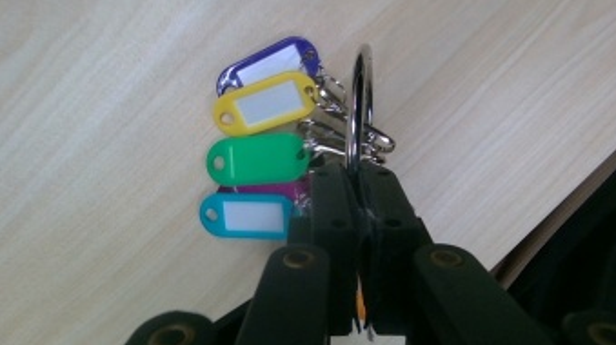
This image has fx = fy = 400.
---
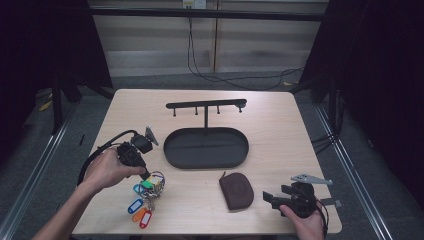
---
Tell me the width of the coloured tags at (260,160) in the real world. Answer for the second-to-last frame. 2.2 centimeters.
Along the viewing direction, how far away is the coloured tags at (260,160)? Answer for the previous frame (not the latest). 17.8 centimeters.
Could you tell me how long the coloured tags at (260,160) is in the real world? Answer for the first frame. 4.7 centimeters.
